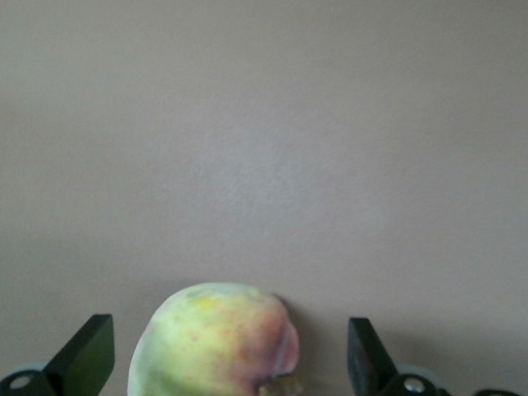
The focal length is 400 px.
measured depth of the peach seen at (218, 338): 15.3 cm.
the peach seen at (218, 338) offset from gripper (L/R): 0.6 cm to the left.
